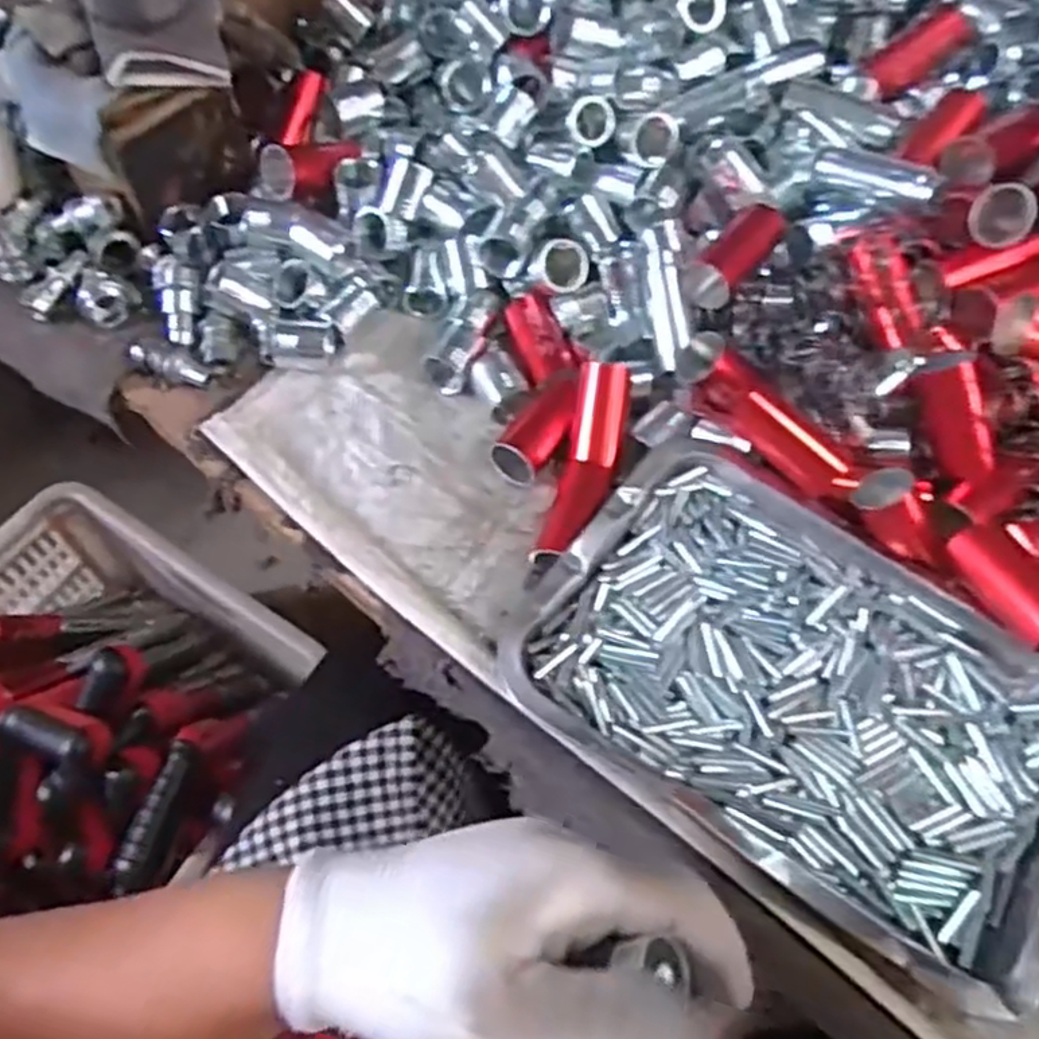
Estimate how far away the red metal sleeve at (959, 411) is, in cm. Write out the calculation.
Endpoints: (939, 352), (971, 489)
Real span: about 7.2 cm
Span in the image = sqrt((971 - 939)^2 + (489 - 352)^2) = 141 px
Focal length: about 870 px
Distance = focal length * real span / span in the image = 870 * 7.2 / 141 = 44.4 cm
